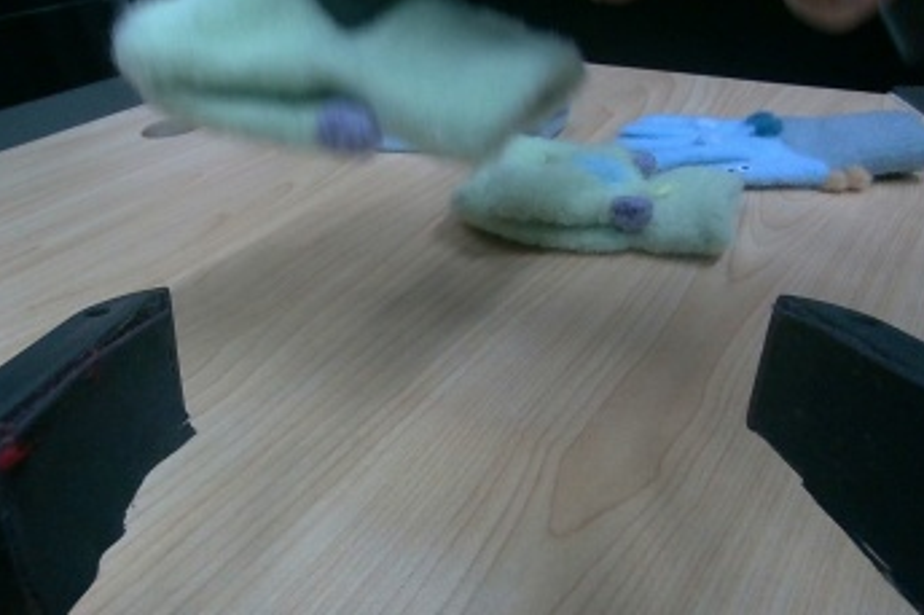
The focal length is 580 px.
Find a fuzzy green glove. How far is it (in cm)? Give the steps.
Location: (441, 76)
Edge pixels: (113, 40), (573, 86)
Size in the image = sqrt((573 - 113)^2 + (86 - 40)^2) = 462 px
Actual size: about 11.9 cm
Distance from the camera = focal length * actual size / size in the image = 580 * 11.9 / 462 = 14.9 cm
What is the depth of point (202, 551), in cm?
14.3
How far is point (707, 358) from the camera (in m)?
0.182
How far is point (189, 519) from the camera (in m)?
0.151
